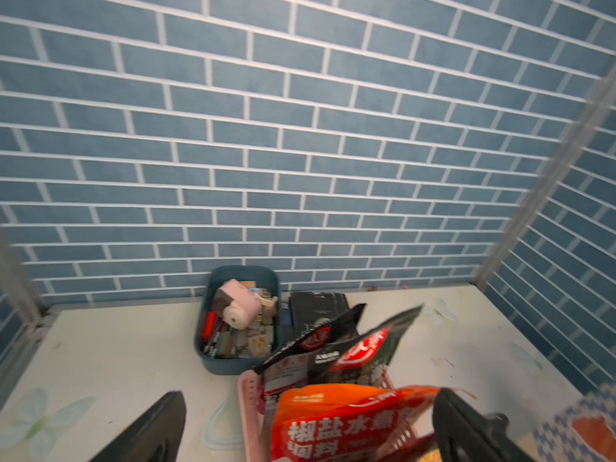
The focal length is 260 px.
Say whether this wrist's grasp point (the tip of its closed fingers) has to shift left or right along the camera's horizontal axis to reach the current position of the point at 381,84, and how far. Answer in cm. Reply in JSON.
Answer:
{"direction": "right", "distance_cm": 13.3}

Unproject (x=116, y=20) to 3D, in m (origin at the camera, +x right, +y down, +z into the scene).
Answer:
(-0.242, -0.249, 0.343)

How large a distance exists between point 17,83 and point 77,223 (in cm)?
21.2

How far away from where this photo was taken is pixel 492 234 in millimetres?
758

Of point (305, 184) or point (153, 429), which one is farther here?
point (305, 184)

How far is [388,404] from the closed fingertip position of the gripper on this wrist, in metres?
0.20

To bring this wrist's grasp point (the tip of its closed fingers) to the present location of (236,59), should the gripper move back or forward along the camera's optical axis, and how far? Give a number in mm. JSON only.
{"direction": "forward", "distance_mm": 311}

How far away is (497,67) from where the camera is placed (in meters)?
0.52

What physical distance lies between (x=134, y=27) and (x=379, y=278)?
705 millimetres

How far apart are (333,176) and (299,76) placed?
0.19 m

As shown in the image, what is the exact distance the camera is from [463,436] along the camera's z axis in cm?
7.4

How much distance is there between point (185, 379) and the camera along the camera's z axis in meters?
0.46

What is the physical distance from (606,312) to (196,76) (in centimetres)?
92.9

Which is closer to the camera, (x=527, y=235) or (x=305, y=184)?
(x=305, y=184)

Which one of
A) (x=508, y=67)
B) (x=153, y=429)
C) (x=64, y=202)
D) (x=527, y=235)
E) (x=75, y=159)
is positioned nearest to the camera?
(x=153, y=429)

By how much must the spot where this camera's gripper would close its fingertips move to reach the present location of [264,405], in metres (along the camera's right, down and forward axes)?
(-0.060, 0.167, 0.248)

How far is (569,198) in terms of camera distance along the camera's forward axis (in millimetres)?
636

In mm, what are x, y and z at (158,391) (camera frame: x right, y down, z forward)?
(-263, 264, 439)

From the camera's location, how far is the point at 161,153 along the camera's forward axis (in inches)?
17.28

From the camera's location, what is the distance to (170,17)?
0.36 meters

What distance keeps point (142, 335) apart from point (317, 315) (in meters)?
0.37

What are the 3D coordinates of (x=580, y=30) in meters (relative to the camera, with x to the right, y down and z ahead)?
(0.513, -0.353, 0.513)

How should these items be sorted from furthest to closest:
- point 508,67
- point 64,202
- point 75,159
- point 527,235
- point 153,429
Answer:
1. point 527,235
2. point 508,67
3. point 64,202
4. point 75,159
5. point 153,429

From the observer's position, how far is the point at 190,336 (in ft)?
1.76

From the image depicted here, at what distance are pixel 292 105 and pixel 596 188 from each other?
70.1cm

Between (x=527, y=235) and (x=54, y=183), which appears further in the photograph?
(x=527, y=235)

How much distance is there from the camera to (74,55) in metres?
0.35
